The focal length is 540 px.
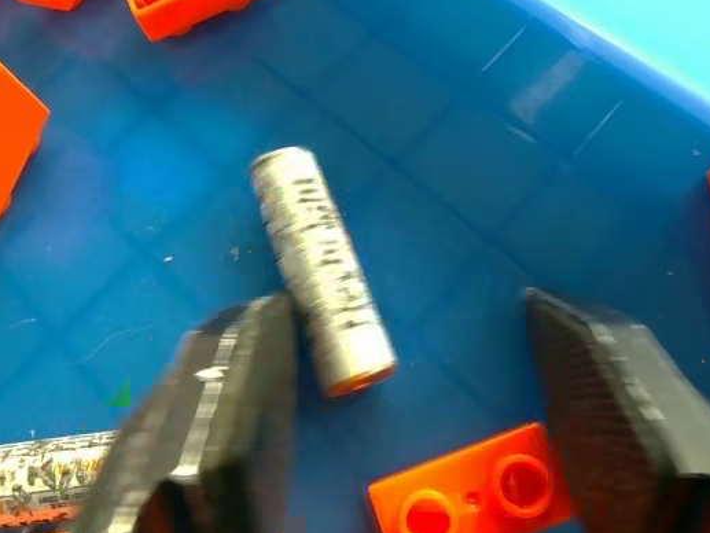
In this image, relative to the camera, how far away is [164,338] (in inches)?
4.14

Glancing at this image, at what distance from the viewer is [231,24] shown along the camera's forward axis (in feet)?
0.414

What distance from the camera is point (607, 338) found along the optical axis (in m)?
0.079

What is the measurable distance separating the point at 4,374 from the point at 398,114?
3.78 inches

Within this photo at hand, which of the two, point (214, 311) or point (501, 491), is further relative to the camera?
point (214, 311)

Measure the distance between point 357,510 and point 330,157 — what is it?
68 mm

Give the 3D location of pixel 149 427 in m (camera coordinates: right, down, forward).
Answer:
(-0.026, 0.020, 0.068)

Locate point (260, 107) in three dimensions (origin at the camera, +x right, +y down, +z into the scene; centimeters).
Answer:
(-2.1, -3.5, 11.9)

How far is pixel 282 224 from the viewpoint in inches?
3.98

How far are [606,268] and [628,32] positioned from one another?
0.053 metres

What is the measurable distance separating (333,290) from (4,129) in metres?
0.076

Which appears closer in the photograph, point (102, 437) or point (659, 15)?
point (102, 437)

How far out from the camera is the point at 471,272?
0.342 ft

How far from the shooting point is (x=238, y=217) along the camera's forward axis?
0.112 meters

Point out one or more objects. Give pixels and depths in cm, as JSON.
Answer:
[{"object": "battery", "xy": [323, 274], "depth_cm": 9.7}]

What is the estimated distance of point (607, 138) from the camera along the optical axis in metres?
0.109

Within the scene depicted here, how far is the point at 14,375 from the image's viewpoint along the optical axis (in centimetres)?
10.5
